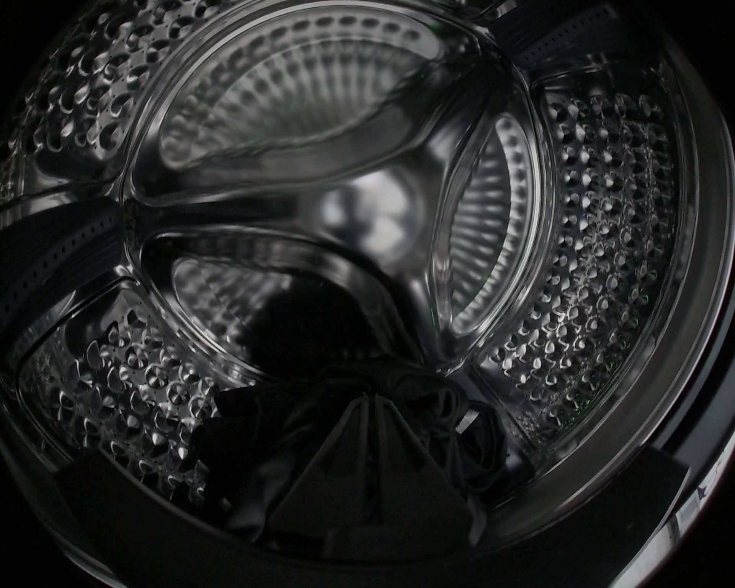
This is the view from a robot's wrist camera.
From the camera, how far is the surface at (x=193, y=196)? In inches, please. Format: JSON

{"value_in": 5.2}

